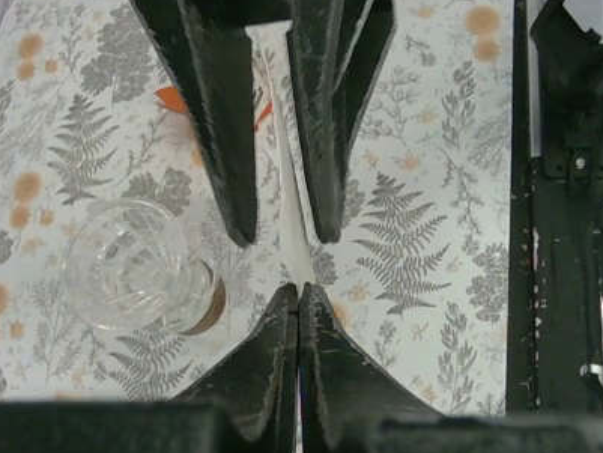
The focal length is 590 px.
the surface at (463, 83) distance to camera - 66.2cm
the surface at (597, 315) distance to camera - 55.6cm
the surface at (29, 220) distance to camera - 73.5cm
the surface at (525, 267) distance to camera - 59.0cm
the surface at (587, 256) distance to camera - 57.4cm
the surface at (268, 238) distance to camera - 65.8cm
